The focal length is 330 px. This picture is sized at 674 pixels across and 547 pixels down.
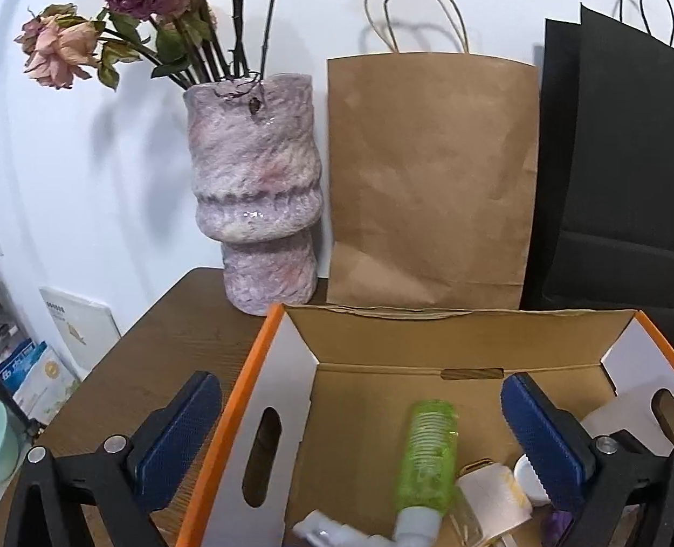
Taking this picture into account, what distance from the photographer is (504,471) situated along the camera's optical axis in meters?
0.143

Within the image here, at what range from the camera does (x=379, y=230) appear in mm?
321

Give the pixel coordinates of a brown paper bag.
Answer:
[427, 182]

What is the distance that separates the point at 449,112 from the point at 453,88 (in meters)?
0.023

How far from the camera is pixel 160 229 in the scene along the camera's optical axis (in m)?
0.471

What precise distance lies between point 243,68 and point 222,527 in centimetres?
29.8

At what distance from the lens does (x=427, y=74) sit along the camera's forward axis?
245mm

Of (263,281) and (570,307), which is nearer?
(570,307)

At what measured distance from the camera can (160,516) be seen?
154mm

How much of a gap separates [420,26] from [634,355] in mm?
377

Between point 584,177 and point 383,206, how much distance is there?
18.6 cm

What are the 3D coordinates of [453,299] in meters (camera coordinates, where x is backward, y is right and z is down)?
(-0.306, 0.112, 0.025)

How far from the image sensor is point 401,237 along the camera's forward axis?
312 millimetres

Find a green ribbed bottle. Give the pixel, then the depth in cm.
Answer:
(427, 452), 16.5 cm

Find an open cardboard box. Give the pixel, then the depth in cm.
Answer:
(254,366), 19.1 cm

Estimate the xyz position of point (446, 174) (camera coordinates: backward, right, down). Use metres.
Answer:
(-0.273, 0.095, -0.088)

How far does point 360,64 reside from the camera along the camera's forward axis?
26.5 centimetres

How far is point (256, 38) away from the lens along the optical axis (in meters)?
0.301

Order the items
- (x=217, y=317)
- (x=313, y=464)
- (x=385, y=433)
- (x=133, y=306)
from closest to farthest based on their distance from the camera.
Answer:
(x=313, y=464) < (x=385, y=433) < (x=217, y=317) < (x=133, y=306)

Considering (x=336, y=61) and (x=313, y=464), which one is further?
(x=336, y=61)
